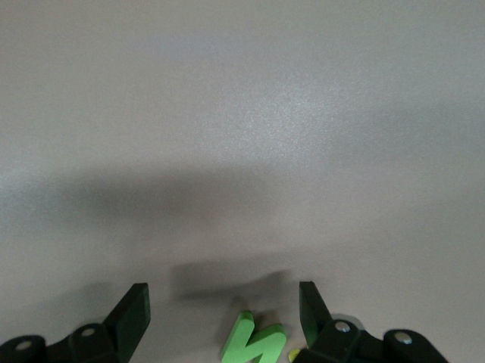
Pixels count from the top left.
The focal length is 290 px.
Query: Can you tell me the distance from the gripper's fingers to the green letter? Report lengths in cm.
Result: 3.1
